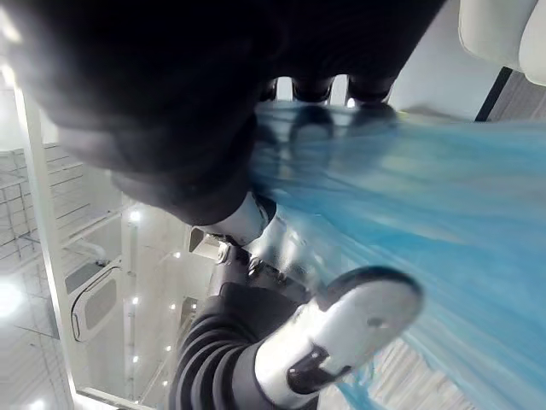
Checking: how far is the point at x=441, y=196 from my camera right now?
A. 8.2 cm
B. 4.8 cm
A
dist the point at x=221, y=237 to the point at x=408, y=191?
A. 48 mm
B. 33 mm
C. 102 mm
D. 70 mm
D
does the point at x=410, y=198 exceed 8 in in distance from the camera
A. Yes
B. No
B
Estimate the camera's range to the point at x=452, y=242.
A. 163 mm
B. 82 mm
B
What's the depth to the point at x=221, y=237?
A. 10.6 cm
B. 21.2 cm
A
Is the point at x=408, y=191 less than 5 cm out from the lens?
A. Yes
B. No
B
